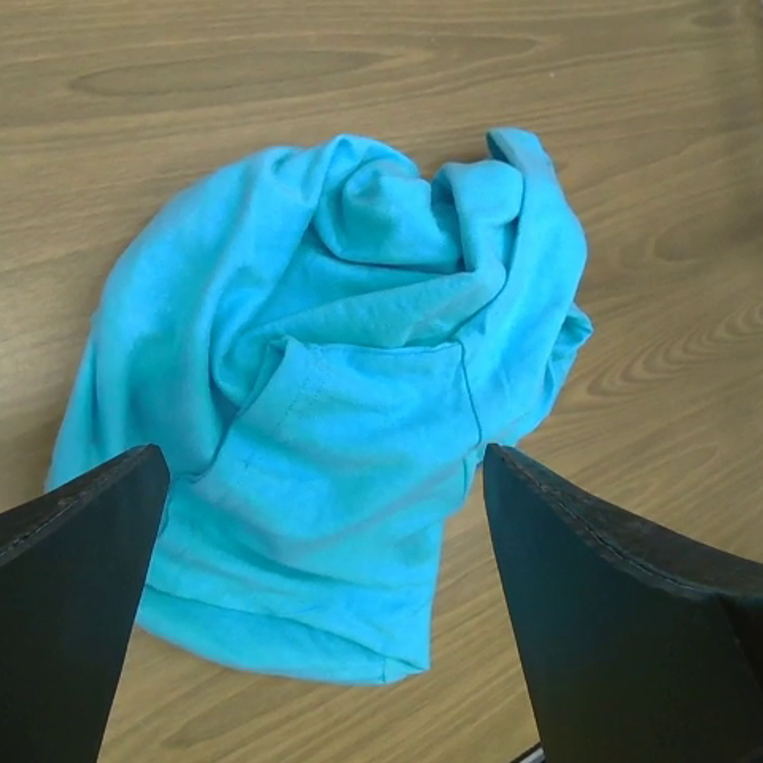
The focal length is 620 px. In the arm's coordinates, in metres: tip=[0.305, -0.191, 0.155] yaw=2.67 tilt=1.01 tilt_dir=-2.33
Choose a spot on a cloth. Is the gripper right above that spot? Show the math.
Cloth: at (328, 325)
Going straight down, the gripper lands at: (227, 447)
Gap right in the image: about 0.036 m
Gap up in the image: about 0.048 m
Image right, in the arm's axes = (cos(yaw), sin(yaw)) = (cos(2.67), sin(2.67)) = (-0.891, 0.454)
Image up, in the arm's axes = (-sin(yaw), cos(yaw)) = (-0.454, -0.891)
Move = gap right * image right + gap up * image up = 0.036 * (-0.891, 0.454) + 0.048 * (-0.454, -0.891) = (-0.054, -0.026) m
Target = tip + move = (0.305, -0.191) + (-0.054, -0.026) = (0.251, -0.217) m
Distance to move = sqrt((-0.054)^2 + (-0.026)^2) = 0.060 m
Lined up (within 0.02 m)? 0.060 >= 0.02, so no
